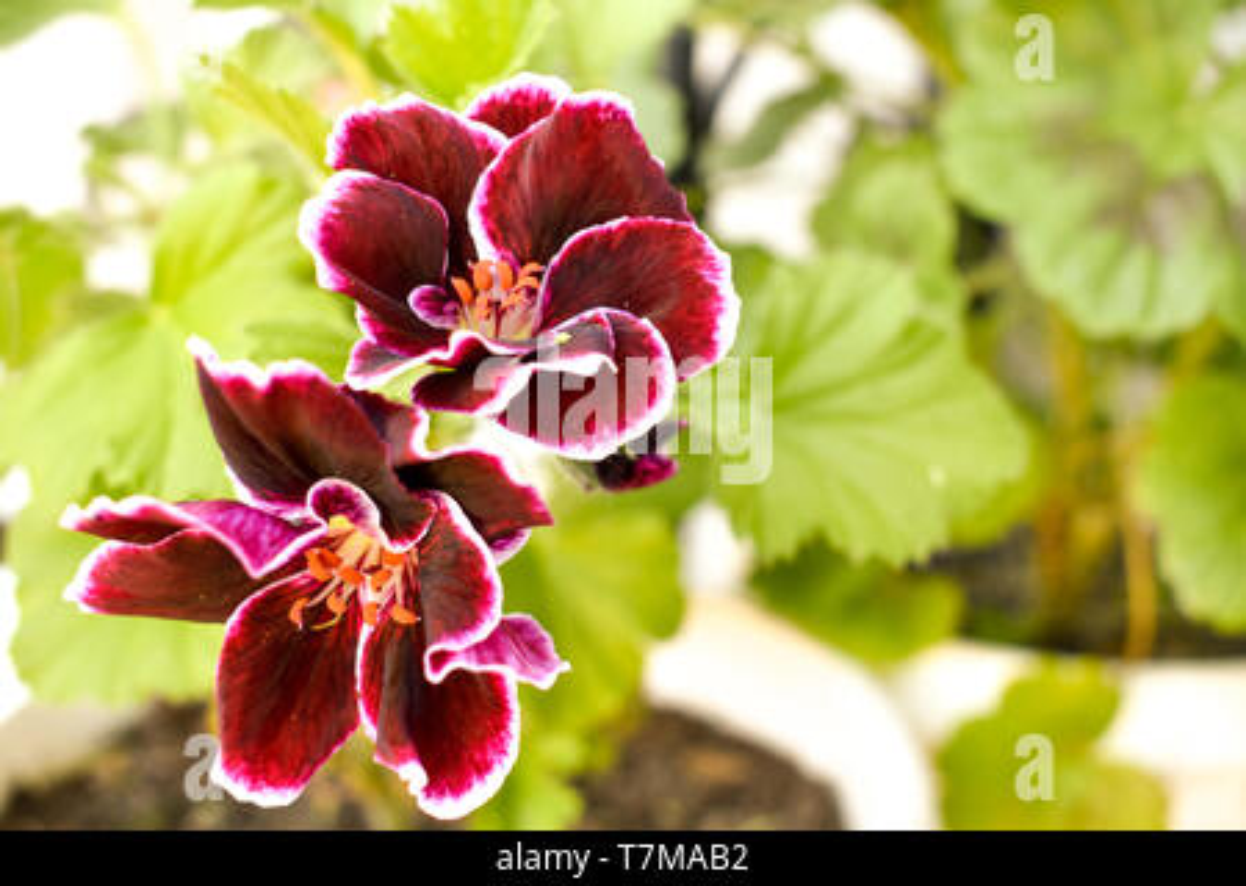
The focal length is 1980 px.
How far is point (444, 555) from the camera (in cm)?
25.3
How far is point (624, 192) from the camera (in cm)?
26.0
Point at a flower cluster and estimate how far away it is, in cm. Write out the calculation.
Position in the image: (358, 474)
Edges: (231, 790), (613, 98)
Size in pixels = √((613 − 231)² + (790 − 98)²) = 790 px
Physical size ≈ 10.3 cm
Depth = focal length × physical size / size in pixels = 1980 × 10.3 / 790 = 25.8 cm
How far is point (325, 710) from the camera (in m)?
0.27
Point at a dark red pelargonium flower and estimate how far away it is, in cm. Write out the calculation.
Position in the image: (336, 588)
Edges: (203, 394), (513, 760)
Size in pixels = √((513 − 203)² + (760 − 394)²) = 480 px
Physical size ≈ 6.2 cm
Depth = focal length × physical size / size in pixels = 1980 × 6.2 / 480 = 25.6 cm
